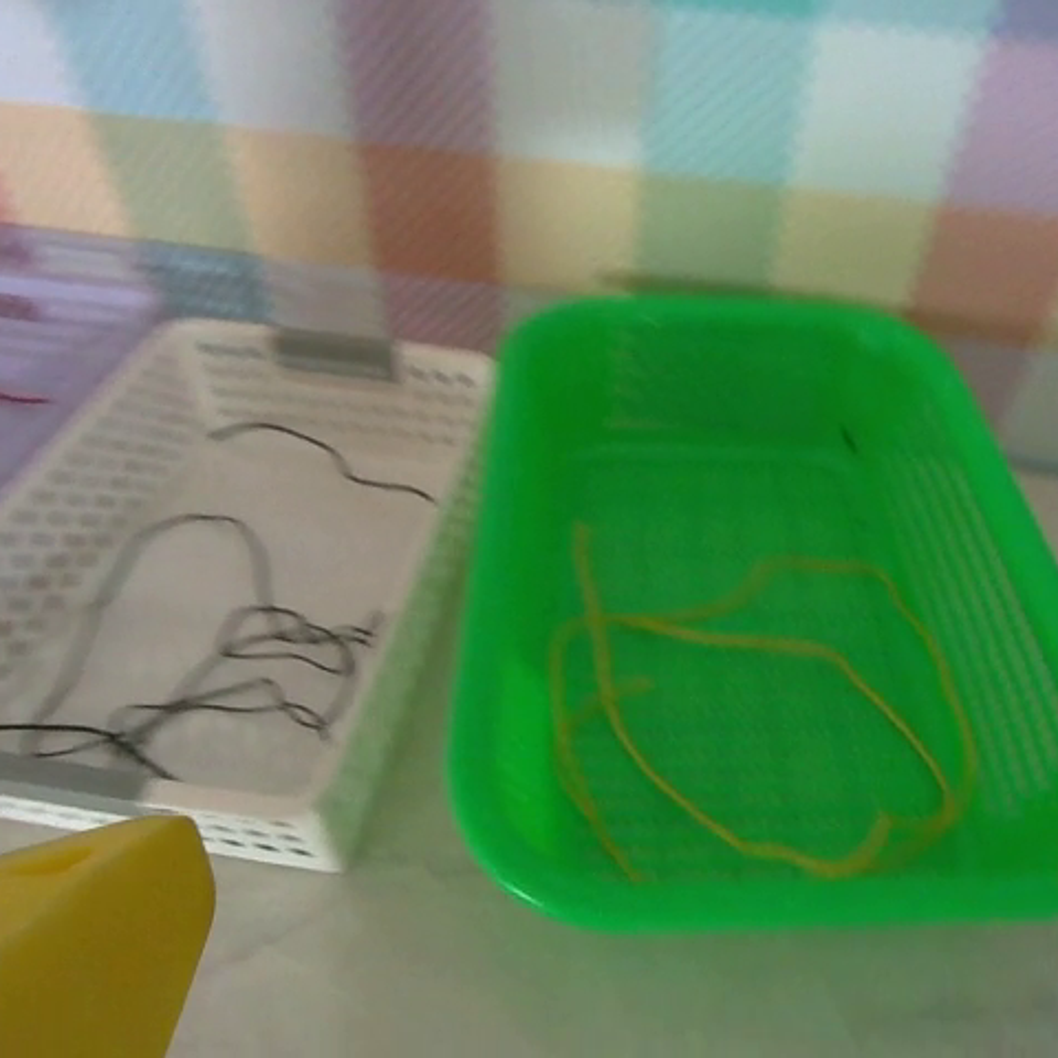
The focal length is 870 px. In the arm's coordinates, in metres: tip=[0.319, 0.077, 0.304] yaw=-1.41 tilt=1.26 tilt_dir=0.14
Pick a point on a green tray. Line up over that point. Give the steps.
Green tray: pixel (814, 911)
Going straight down, the gripper lands: below the image
Gap right in the image ~ 0.071 m
Gap up in the image ~ 0.076 m
Image right, in the arm's axes = (cos(yaw), sin(yaw)) = (cos(-1.41), sin(-1.41)) = (0.160, -0.987)
Image up, in the arm's axes = (-sin(yaw), cos(yaw)) = (0.987, 0.160)
Move = gap right * image right + gap up * image up = 0.071 * (0.160, -0.987) + 0.076 * (0.987, 0.160) = (0.086, -0.058) m
Goal = tip + move = (0.319, 0.077) + (0.086, -0.058) = (0.405, 0.019) m
Distance to move = sqrt(0.086**2 + (-0.058)**2) = 0.104 m
Lined up already (within 0.02 m)? 0.104 >= 0.02, so no
